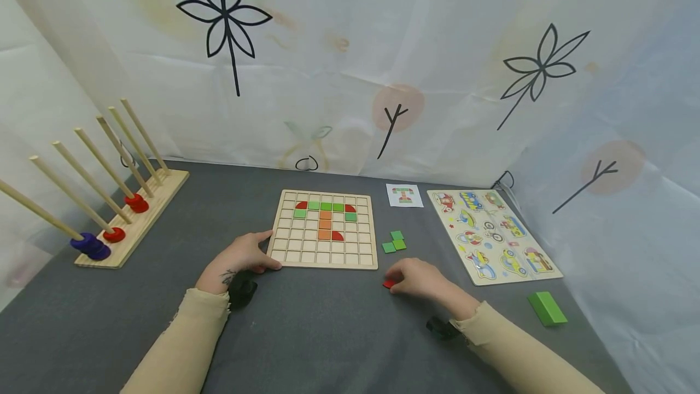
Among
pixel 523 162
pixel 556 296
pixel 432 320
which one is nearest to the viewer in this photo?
pixel 432 320

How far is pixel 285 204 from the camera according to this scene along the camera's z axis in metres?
0.608

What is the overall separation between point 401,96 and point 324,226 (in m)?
0.347

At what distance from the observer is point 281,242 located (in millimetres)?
532

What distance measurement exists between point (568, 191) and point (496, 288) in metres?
0.299

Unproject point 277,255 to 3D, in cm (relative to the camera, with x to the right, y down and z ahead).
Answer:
(-14.8, 12.9, 50.8)

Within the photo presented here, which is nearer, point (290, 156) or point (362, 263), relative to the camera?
point (362, 263)

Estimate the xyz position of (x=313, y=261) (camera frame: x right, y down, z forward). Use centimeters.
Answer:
(-7.6, 14.5, 51.2)

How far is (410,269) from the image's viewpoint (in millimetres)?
427

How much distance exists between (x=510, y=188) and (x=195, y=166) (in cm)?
89.1

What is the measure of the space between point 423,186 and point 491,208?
7.52 inches

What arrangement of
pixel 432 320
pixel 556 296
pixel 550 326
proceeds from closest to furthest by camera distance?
pixel 432 320, pixel 550 326, pixel 556 296

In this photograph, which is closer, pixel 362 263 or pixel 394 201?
pixel 362 263

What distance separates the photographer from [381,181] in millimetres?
719

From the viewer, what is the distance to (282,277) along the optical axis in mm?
485

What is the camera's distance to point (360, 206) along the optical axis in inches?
25.04

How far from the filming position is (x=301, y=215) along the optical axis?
1.941 ft

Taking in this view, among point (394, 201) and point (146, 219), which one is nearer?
point (146, 219)

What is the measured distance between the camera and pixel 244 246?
436 millimetres

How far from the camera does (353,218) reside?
605 mm

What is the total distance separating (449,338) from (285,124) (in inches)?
22.22

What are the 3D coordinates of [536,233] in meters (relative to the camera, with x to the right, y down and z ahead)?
(0.472, 0.104, 0.654)

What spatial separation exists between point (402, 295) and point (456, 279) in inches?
5.22
